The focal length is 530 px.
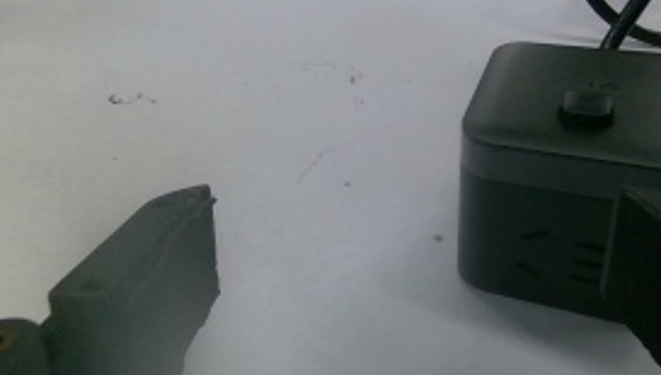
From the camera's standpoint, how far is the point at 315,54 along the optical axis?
305mm

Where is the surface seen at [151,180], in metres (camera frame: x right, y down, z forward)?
(-0.077, -0.003, 0.231)

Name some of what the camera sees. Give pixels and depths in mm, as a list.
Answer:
- block (589,156): 118 mm

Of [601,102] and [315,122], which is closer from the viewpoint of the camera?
[601,102]

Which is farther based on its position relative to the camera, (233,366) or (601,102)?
(233,366)

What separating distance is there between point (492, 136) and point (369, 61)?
0.172m

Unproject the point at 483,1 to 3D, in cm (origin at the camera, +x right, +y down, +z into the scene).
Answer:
(9.9, -12.1, 33.4)

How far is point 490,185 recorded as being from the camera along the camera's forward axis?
13.5 cm

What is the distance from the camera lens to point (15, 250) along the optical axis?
0.207m

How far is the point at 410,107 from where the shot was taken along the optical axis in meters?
0.248

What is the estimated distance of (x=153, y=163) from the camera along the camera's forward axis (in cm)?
24.1

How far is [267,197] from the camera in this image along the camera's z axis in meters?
0.213

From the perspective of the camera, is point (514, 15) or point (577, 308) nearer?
point (577, 308)

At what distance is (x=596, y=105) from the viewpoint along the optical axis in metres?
0.126

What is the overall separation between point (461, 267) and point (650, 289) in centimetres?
8.7

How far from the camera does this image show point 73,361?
68mm

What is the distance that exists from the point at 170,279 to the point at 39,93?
0.278 m

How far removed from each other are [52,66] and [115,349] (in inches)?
12.64
